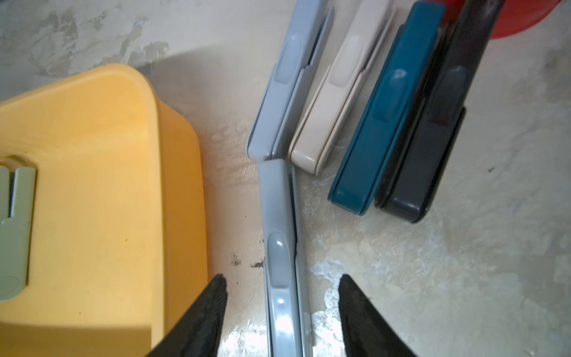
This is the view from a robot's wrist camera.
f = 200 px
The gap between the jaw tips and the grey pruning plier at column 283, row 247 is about 4.2 cm.
